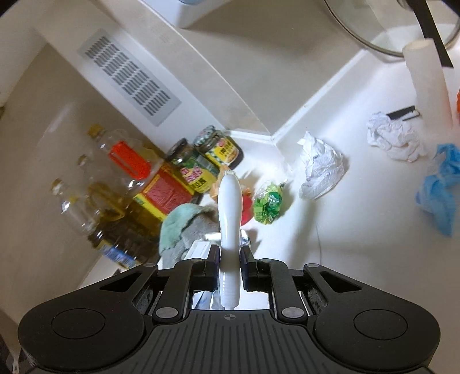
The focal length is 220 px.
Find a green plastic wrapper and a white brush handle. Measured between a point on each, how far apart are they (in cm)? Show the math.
Green plastic wrapper: at (269, 199), depth ≈ 25.9 cm
White brush handle: at (230, 196), depth ≈ 12.3 cm
Difference across the image ≈ 5.0 cm
Depth difference = 25.9 - 12.3 = 13.6 cm
Total distance = √(difference across the image² + depth difference²) = √(5.0² + 13.6²) = 14.5 cm
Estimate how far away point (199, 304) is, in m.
0.24
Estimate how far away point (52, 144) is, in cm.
47.1
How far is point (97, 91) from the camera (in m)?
0.41
